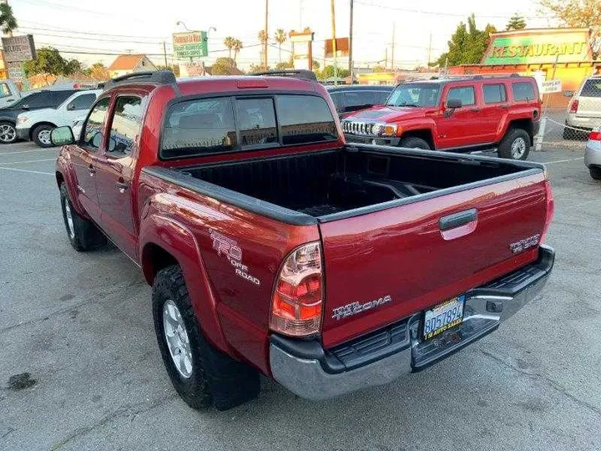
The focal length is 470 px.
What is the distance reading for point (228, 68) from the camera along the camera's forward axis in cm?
6906

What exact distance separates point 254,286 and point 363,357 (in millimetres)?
569

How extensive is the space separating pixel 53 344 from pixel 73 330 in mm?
214

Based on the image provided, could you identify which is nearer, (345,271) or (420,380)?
(345,271)

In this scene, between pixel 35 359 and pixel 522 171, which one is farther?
pixel 35 359

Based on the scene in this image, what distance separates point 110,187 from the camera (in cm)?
377

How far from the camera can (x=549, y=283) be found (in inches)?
172

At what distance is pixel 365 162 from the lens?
4027 millimetres

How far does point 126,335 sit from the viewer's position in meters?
3.67

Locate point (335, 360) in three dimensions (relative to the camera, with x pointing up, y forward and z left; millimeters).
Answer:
(-578, 2008, -152)

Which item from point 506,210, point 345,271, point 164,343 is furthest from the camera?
point 164,343

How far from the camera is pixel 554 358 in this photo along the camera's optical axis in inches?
127

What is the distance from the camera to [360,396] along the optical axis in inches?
114

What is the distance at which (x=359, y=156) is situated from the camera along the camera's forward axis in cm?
405

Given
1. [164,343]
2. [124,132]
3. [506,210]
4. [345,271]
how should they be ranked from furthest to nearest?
[124,132]
[164,343]
[506,210]
[345,271]

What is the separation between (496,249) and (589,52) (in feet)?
113

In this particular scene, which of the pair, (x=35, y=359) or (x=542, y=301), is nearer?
(x=35, y=359)

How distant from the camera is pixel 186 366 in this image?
281 centimetres

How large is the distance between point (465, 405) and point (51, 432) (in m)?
2.40

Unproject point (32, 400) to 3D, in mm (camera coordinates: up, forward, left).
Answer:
(-1095, 2932, 1675)

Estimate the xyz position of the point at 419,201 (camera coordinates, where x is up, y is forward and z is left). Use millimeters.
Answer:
(110, 2168, -551)

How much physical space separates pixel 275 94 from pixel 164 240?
165 centimetres

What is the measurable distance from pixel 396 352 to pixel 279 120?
224 cm
